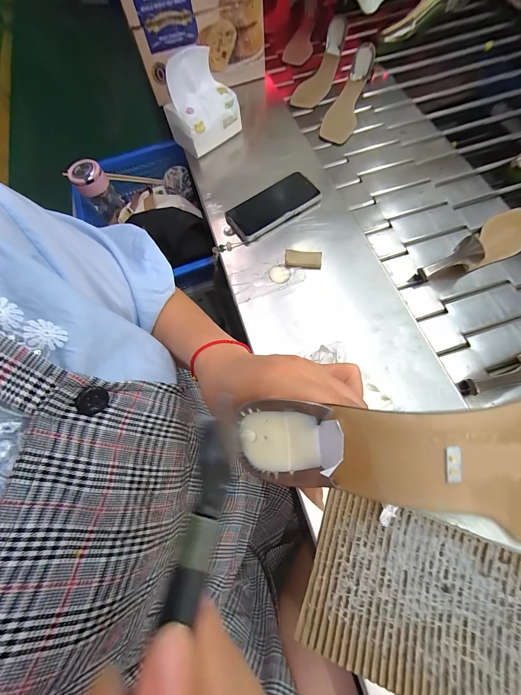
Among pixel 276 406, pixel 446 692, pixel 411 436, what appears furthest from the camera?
pixel 446 692

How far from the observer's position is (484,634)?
26.3cm

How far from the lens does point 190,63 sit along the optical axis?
0.47 m

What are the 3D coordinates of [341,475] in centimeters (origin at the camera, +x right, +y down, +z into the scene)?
(3.9, 6.2, 12.6)

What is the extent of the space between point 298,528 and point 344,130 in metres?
0.85

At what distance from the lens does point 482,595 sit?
27.4 centimetres

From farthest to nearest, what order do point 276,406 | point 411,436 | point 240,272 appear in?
point 240,272 > point 276,406 > point 411,436

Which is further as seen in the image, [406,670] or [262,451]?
[406,670]

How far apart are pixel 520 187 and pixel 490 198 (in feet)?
0.23

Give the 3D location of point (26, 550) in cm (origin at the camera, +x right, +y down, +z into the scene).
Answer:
(-12.7, 11.0, 14.1)

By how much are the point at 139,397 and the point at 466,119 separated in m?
0.92

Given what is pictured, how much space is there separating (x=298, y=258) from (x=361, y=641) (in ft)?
1.56

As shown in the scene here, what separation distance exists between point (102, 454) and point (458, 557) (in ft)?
1.23

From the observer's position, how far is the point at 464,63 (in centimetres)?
70.7

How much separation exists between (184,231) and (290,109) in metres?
0.46

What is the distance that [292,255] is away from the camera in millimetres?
435

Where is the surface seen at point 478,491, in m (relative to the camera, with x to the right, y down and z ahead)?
(0.094, 0.062, 0.113)

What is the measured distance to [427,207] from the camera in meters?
0.52

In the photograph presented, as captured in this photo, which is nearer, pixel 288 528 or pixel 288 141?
pixel 288 528

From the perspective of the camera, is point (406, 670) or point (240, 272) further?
point (240, 272)

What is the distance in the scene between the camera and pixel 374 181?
556 millimetres

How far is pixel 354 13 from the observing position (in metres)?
0.78

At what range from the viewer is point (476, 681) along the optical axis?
9.91 inches
